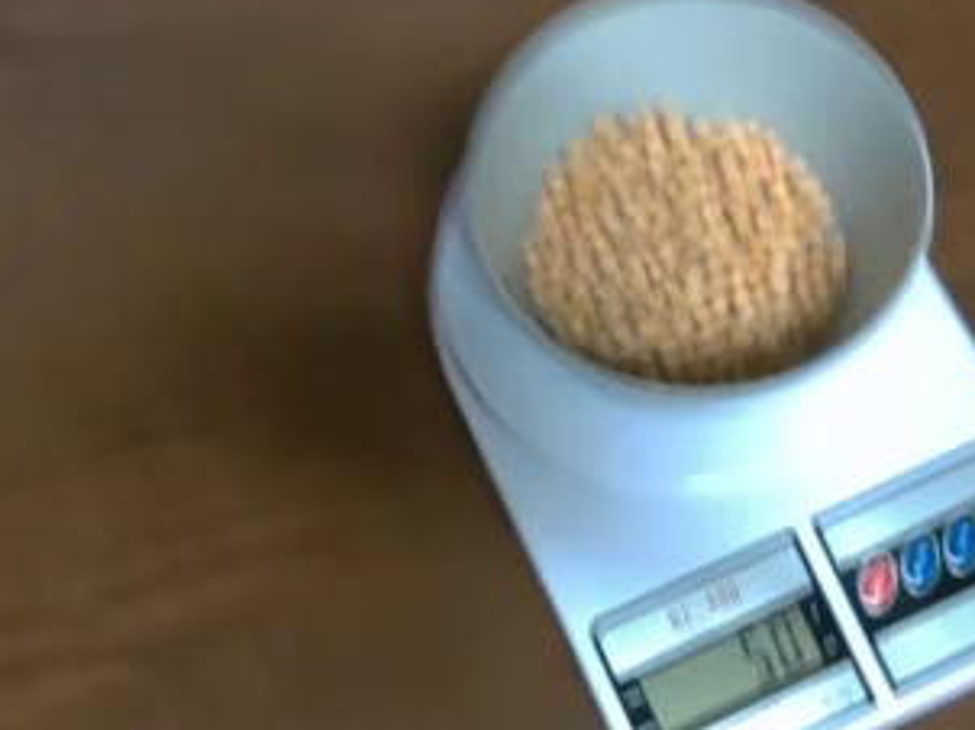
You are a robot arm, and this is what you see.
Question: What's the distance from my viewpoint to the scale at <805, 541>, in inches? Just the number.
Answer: 12.2

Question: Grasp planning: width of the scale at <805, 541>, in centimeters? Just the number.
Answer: 15.2

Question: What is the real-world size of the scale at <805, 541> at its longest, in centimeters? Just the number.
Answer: 21.9

